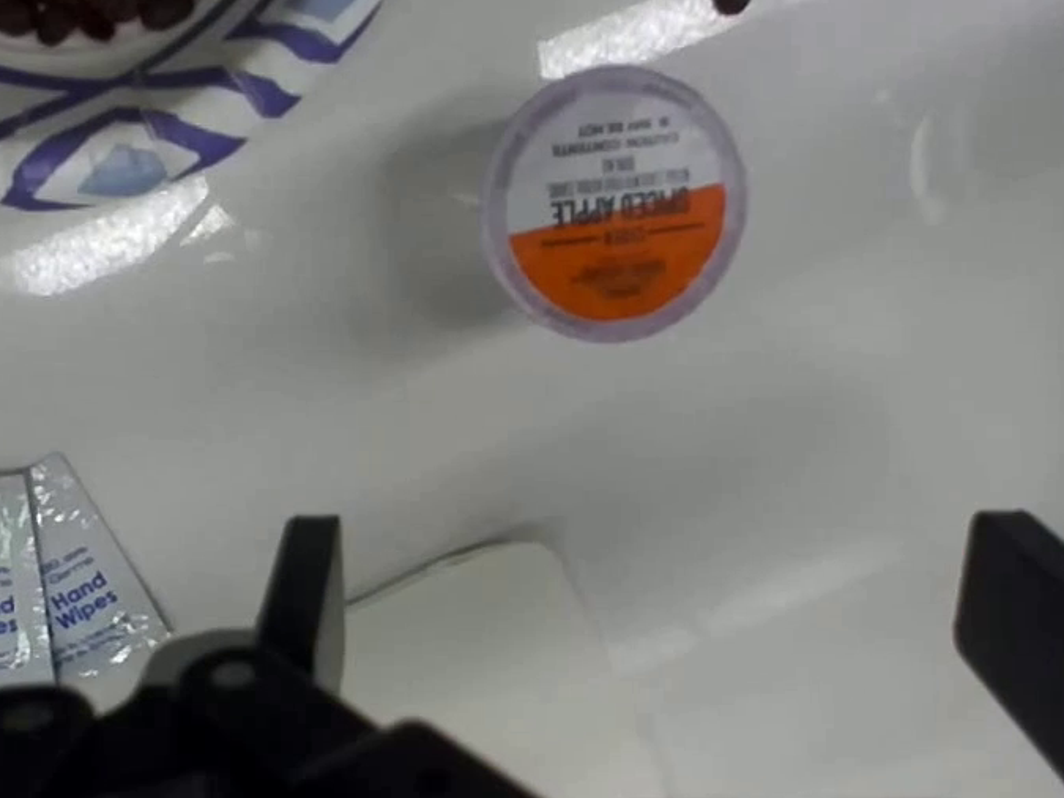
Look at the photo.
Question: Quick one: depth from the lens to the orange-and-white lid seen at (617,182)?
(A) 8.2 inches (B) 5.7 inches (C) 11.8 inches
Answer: A

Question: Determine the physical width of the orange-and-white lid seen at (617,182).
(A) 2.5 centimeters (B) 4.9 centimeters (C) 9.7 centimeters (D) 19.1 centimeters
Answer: B

